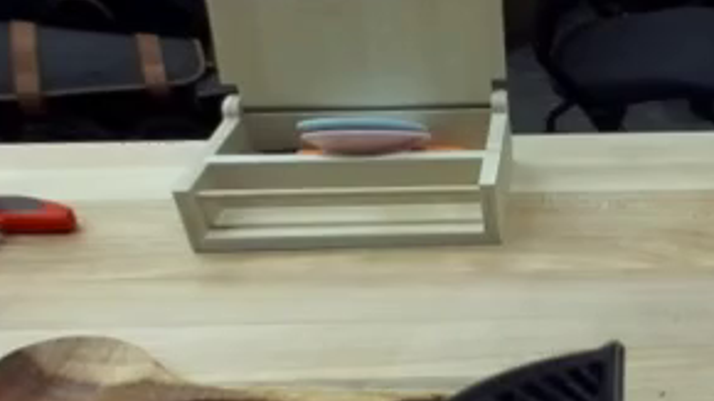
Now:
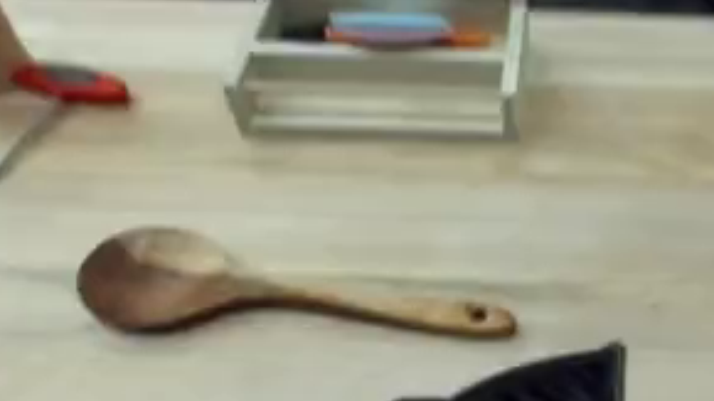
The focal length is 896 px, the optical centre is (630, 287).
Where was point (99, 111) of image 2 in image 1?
[41, 241]
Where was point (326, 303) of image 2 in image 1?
out of view
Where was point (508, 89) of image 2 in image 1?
[487, 182]
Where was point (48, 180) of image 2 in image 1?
out of view
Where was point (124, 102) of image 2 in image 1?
[69, 231]
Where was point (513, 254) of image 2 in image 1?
[494, 348]
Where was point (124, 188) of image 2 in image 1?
[52, 306]
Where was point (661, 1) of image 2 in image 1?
hidden
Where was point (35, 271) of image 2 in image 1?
out of view
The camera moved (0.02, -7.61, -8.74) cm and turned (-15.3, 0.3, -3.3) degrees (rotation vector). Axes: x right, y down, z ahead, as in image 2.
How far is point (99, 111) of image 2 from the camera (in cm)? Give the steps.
Match in image 1: (41, 241)
Lens distortion: small
Without the rotation = (41, 241) rotated by (15.3, -0.3, 3.3) degrees = (11, -46)
Shift in y = -46 - 111 = -157 px
Pixels from centre = -46 - 287 = -333 px
Depth = (focal length × move down - pixels from centre × move ahead) / shift = (896 × (-7.61) - (-333) × (-8.74)) / (-157) = (-6818.56 - 2910.42) / (-157) = -9728.98 / (-157) = 62.0 cm
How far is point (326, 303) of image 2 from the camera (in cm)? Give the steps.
Match in image 1: out of view, so can't triangulate
Estimated depth ≈ 50.5 cm
